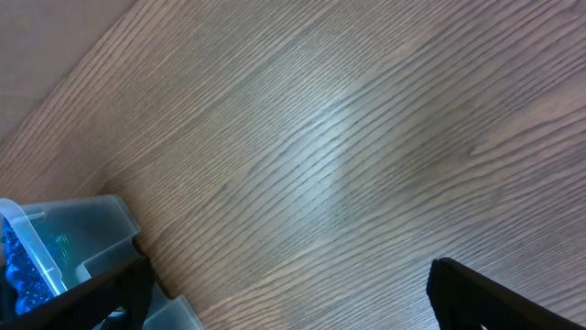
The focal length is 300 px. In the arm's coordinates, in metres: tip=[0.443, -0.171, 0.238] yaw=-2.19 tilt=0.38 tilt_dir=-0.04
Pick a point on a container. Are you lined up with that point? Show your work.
Container: pixel (76, 233)
Where the gripper would land: (338, 171)
Gap right in the image ≈ -0.284 m
Gap up in the image ≈ -0.071 m
Image right, in the arm's axes = (cos(yaw), sin(yaw)) = (cos(-2.19), sin(-2.19)) = (-0.580, -0.814)
Image up, in the arm's axes = (-sin(yaw), cos(yaw)) = (0.814, -0.580)
Move = gap right * image right + gap up * image up = -0.284 * (-0.580, -0.814) + (-0.071) * (0.814, -0.580) = (0.107, 0.272) m
Target = tip + move = (0.443, -0.171) + (0.107, 0.272) = (0.550, 0.101) m
Length of the move = sqrt(0.107^2 + 0.272^2) = 0.292 m
Lined up (within 0.02 m)? 0.292 >= 0.02, so no
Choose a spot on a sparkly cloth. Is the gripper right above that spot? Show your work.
Sparkly cloth: pixel (25, 280)
Where the gripper would land: (338, 171)
Gap right in the image ≈ -0.309 m
Gap up in the image ≈ -0.110 m
Image right, in the arm's axes = (cos(yaw), sin(yaw)) = (cos(-2.19), sin(-2.19)) = (-0.580, -0.814)
Image up, in the arm's axes = (-sin(yaw), cos(yaw)) = (0.814, -0.580)
Move = gap right * image right + gap up * image up = -0.309 * (-0.580, -0.814) + (-0.110) * (0.814, -0.580) = (0.090, 0.315) m
Target = tip + move = (0.443, -0.171) + (0.090, 0.315) = (0.533, 0.144) m
Length of the move = sqrt(0.090^2 + 0.315^2) = 0.328 m
Lined up (within 0.02 m)? 0.328 >= 0.02, so no
